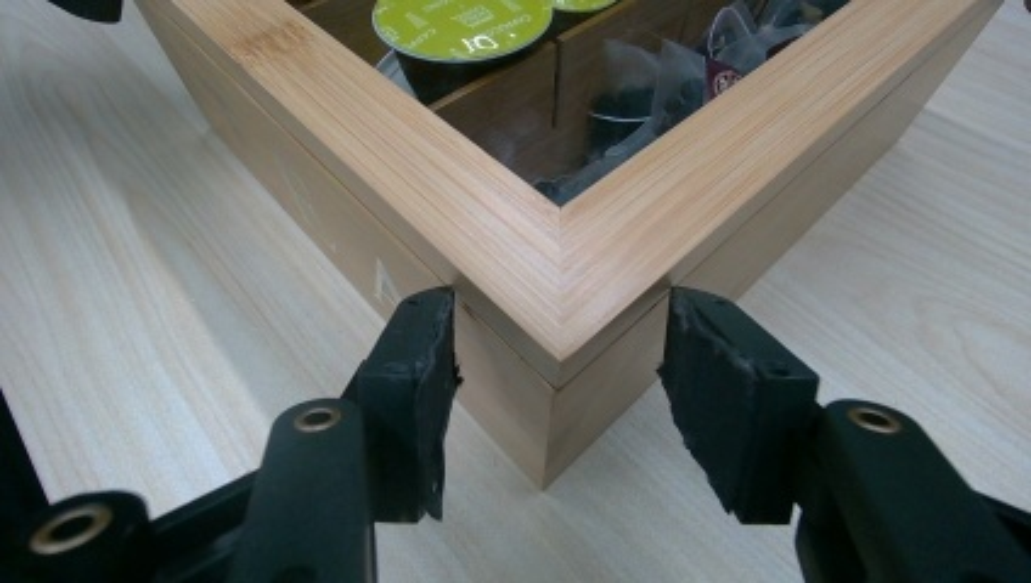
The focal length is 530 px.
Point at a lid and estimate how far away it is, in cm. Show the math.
Position in the image: (446, 30)
Endpoints: (375, 31), (545, 31)
Size in pixels = 545 - 375 = 170 px
True size ~ 4.9 cm
Depth = focal length * true size / size in pixels = 530 * 4.9 / 170 = 15.3 cm
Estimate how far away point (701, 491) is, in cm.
15.7
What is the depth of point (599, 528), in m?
0.15
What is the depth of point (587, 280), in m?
0.10
